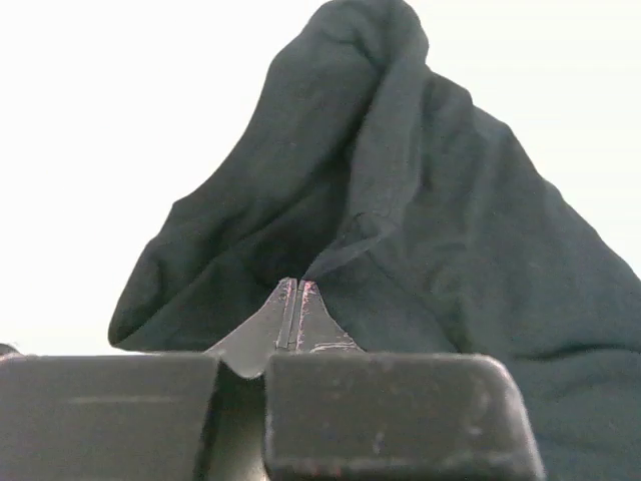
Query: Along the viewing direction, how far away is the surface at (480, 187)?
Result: 22.6 cm.
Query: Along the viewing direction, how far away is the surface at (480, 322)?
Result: 23.5 cm.
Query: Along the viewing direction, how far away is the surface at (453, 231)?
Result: 22.9 cm.
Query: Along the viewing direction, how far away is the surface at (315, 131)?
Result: 21.7 cm.
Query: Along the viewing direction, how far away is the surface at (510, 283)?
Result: 23.6 cm.
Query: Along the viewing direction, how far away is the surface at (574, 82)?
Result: 22.5 cm.
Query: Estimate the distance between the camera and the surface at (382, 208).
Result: 19.8 cm.
